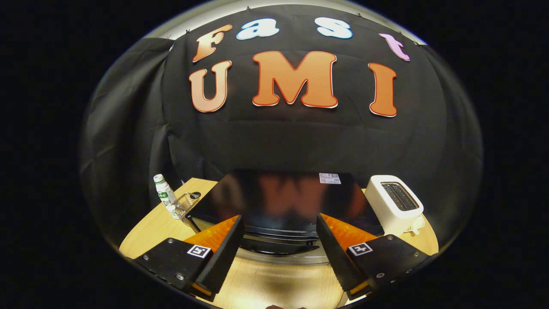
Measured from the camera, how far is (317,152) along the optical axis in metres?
0.59

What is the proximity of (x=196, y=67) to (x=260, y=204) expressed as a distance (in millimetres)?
835

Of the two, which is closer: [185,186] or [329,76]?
[329,76]

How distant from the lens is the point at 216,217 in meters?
0.17

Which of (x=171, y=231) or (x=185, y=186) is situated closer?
(x=171, y=231)

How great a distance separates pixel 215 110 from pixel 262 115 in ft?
0.83

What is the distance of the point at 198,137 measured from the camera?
0.70 meters

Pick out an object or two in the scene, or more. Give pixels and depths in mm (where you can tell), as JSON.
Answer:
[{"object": "toaster oven", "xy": [283, 201], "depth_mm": 215}, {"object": "tabletop", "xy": [274, 285]}, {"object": "bench", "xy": [141, 240]}]

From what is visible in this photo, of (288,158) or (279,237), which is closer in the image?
(279,237)

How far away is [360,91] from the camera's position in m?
0.43

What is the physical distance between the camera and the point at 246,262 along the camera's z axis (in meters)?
0.22

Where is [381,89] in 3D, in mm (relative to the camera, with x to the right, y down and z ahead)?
(440, -343, 400)

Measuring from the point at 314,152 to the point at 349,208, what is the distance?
0.42 meters

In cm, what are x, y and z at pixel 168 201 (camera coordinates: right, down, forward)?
(-32.2, 13.9, 30.1)

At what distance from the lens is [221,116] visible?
61.2 centimetres

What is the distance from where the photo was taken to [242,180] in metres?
0.28

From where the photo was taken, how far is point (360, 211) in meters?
0.18

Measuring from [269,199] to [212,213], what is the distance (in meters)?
0.10
